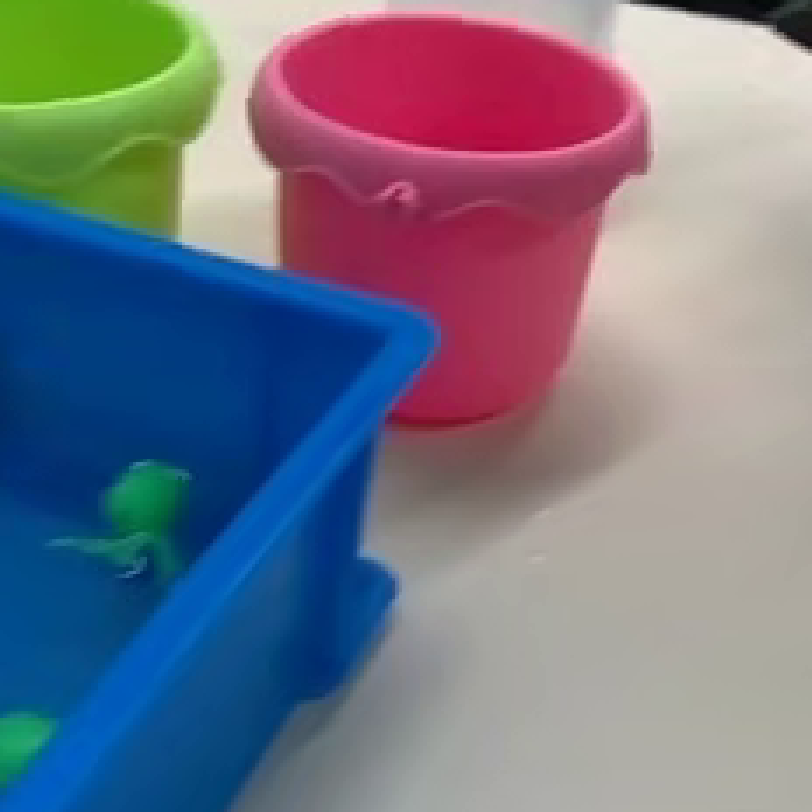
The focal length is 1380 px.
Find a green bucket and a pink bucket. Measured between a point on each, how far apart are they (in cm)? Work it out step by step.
Green bucket: at (36, 127), depth ~ 35.3 cm
Pink bucket: at (400, 155), depth ~ 34.7 cm
Difference across the image ~ 9.4 cm
Depth difference = 35.3 - 34.7 = 0.6 cm
Total distance = sqrt(difference across the image**2 + depth difference**2) = sqrt(9.4**2 + 0.6**2) = 9.4 cm
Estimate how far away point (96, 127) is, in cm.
35.8
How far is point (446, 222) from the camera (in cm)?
35.4
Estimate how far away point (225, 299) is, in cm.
31.0
